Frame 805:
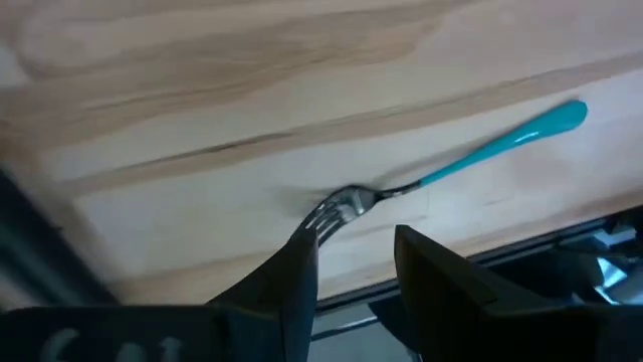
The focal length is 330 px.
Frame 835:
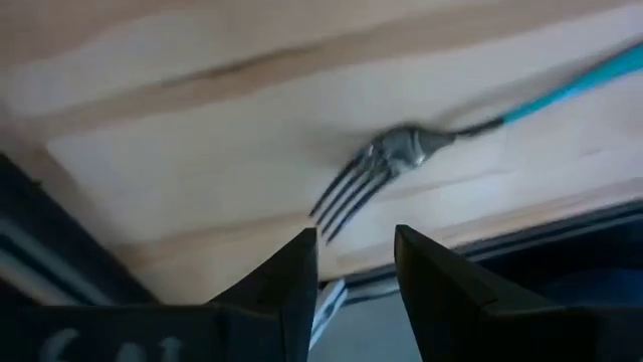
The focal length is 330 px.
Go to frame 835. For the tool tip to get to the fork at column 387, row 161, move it 20 millimeters to the right, 11 millimeters up and 58 millimeters forward.
